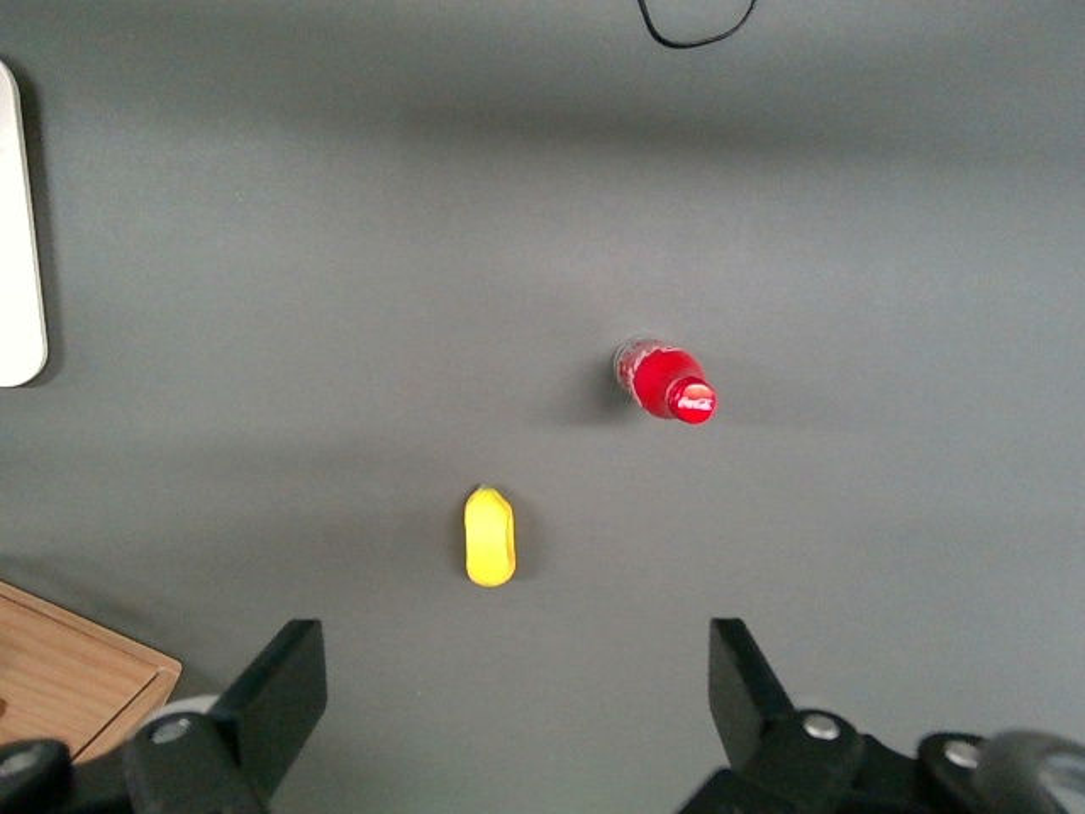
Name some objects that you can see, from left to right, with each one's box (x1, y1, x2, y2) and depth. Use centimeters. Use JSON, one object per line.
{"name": "yellow object", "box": [465, 487, 515, 587], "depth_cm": 57.1}
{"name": "red bottle", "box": [615, 337, 717, 424], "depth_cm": 46.2}

